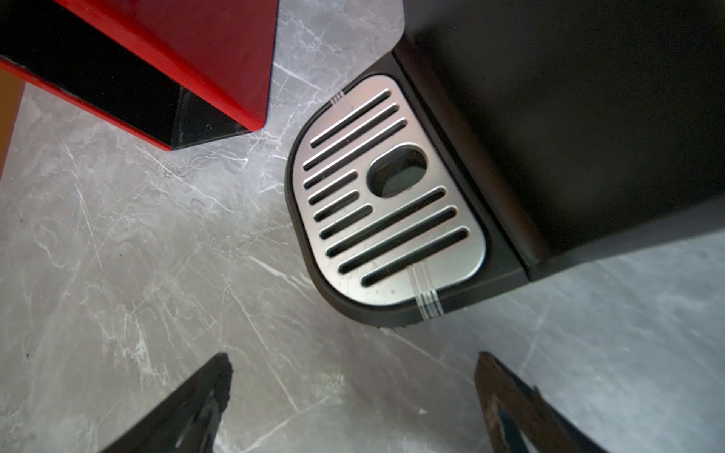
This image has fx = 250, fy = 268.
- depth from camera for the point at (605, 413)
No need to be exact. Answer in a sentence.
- I'd say 4 in.
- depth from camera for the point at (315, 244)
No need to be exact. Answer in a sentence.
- I'd say 5 in.
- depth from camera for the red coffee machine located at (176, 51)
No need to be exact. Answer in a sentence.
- I'd say 5 in.
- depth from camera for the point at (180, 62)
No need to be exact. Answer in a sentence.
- I'd say 5 in.
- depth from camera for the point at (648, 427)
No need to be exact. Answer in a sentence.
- I'd say 3 in.
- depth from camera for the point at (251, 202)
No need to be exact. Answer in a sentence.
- I'd say 7 in.
